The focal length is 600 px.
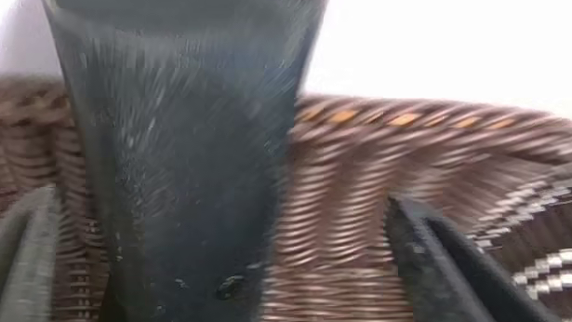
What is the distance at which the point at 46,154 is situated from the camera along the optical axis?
0.213m

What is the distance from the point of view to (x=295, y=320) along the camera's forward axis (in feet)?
0.923

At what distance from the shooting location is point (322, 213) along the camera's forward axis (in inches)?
10.45

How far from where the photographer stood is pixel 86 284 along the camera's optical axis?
10.44 inches

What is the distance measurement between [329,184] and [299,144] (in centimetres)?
3.1

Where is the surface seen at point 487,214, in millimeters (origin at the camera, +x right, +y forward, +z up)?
(79, 257, -22)

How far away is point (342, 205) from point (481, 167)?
0.055 metres

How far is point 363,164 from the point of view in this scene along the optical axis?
236mm

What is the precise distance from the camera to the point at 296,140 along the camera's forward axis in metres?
0.218

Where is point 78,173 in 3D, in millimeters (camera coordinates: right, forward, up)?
(-80, 225, -4)

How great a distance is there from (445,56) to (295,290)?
0.417 feet

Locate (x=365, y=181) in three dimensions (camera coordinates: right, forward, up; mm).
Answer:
(30, 247, -8)

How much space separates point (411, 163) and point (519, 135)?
1.43 inches

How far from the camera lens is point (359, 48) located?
0.214 m

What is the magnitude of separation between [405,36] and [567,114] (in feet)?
0.267

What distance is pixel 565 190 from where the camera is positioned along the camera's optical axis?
0.231 metres

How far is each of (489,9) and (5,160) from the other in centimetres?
17.4

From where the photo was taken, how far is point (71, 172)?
0.737 ft
